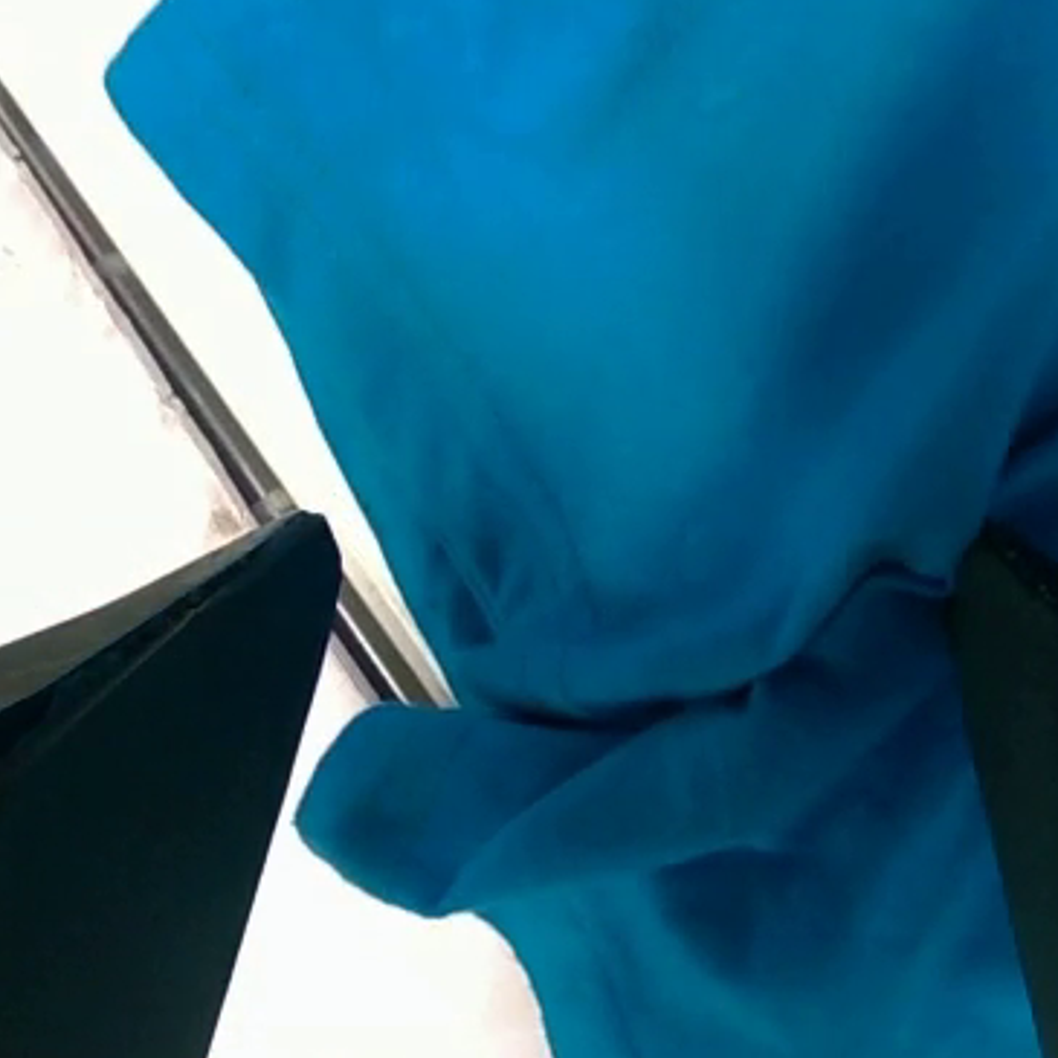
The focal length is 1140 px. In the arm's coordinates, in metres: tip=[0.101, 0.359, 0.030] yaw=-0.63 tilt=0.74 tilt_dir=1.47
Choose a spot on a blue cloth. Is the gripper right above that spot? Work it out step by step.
Blue cloth: pixel (772, 146)
Spot straight below the gripper: (657, 528)
Error right in the picture ≈ 0.016 m
Error up in the picture ≈ 0.051 m
Picture right, in the arm's axes = (cos(yaw), sin(yaw)) = (cos(-0.63), sin(-0.63)) = (0.808, -0.589)
Picture up, in the arm's axes = (-sin(yaw), cos(yaw)) = (0.589, 0.808)
Move = error right × picture right + error up × picture up = 0.016 × (0.808, -0.589) + 0.051 × (0.589, 0.808) = (0.043, 0.032) m
Goal = tip + move = (0.101, 0.359) + (0.043, 0.032) = (0.144, 0.391) m
Length of the move = √(0.043² + 0.032²) = 0.054 m
Lined up (within 0.02 m)? 0.054 ≥ 0.02, so no
